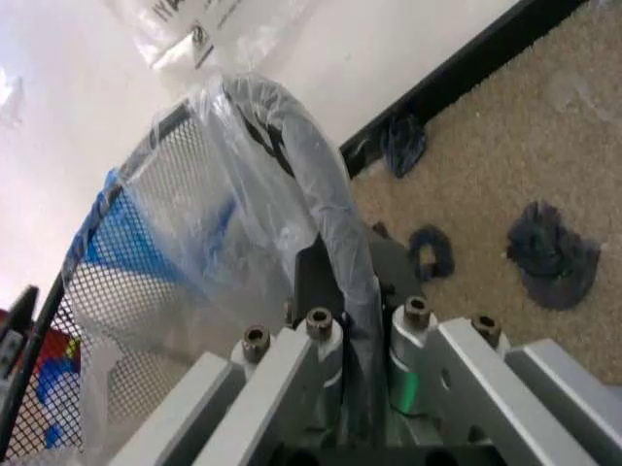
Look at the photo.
How far does the camera sit from the trash bin at pixel (x=146, y=292)? In inches, please.
8.5
How far does the camera sit from point (x=91, y=311)? In inches, please.
8.2
How far does the camera sit from point (x=89, y=277)? In inches, please.
8.2
